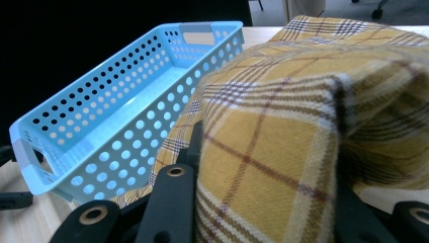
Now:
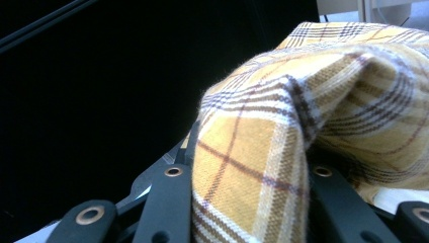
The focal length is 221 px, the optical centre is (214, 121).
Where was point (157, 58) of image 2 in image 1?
[83, 25]
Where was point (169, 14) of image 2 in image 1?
out of view
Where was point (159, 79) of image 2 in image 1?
[87, 48]
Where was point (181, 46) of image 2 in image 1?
[111, 15]
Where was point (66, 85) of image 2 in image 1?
out of view
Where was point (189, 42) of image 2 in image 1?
[120, 11]
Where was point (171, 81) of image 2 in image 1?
[101, 51]
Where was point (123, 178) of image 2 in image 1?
hidden
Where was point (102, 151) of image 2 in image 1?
hidden
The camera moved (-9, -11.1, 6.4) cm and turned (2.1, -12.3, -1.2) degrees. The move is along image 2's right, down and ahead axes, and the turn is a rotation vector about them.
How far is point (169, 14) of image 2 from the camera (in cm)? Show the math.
Match in image 1: out of view, so can't triangulate
Estimated depth ≈ 106.5 cm
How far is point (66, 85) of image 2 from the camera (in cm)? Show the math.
Match in image 1: out of view, so can't triangulate
Estimated depth ≈ 92.6 cm
